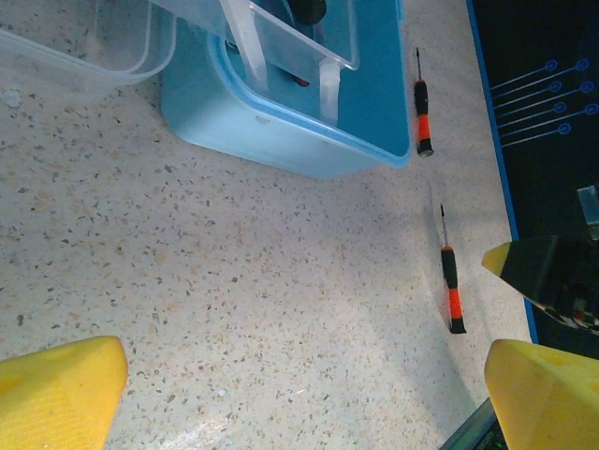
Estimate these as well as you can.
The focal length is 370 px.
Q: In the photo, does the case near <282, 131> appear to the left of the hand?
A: Yep
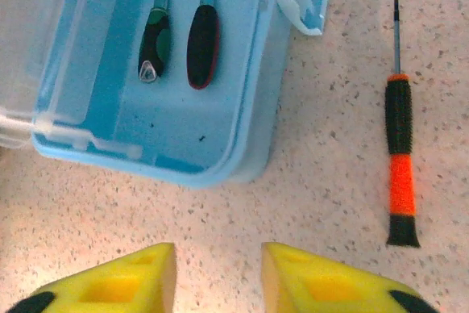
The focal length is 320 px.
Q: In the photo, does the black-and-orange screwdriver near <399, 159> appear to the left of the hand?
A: Nope
